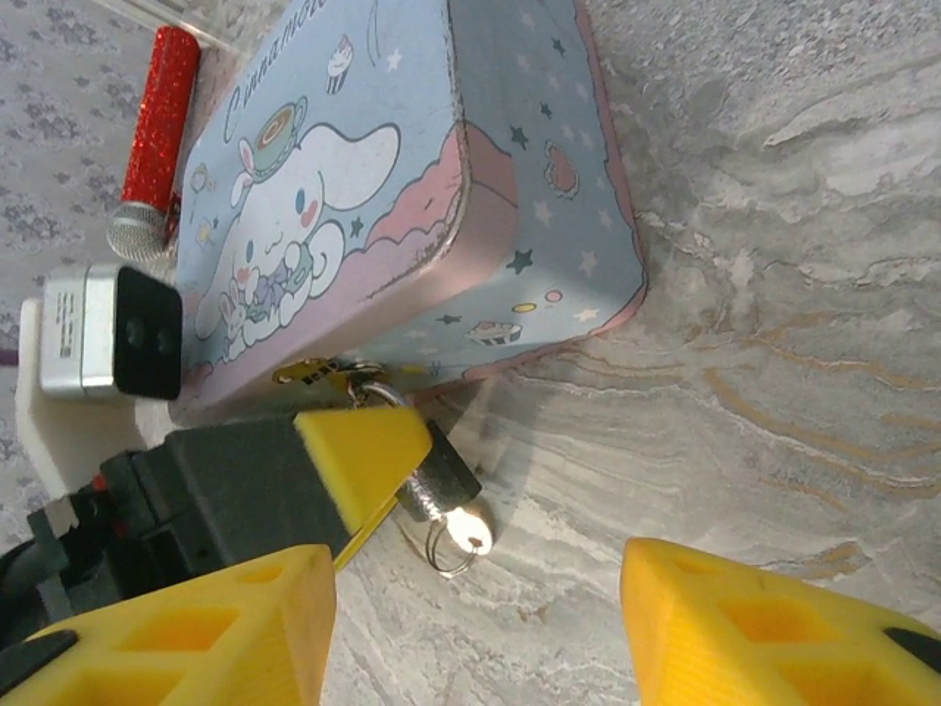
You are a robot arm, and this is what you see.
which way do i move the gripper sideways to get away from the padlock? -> right
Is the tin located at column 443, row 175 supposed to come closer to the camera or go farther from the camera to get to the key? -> farther
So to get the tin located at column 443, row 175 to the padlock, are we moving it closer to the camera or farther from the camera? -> farther
